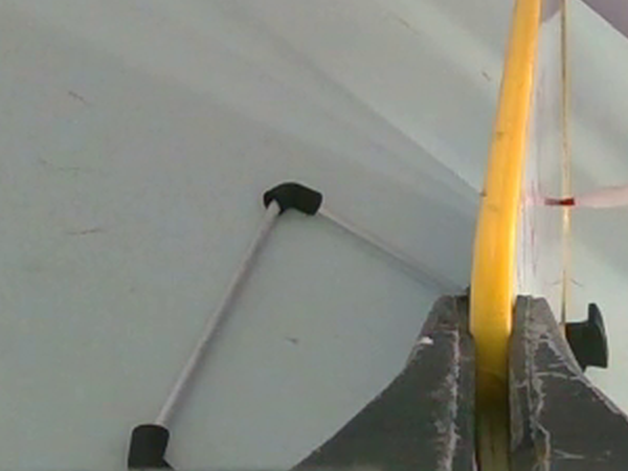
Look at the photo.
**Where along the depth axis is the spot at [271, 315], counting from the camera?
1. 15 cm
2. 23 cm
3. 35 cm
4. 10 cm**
3.

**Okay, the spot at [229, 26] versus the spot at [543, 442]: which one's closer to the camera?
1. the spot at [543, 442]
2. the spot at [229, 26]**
1.

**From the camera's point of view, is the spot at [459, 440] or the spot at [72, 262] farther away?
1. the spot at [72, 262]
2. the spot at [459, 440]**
1.

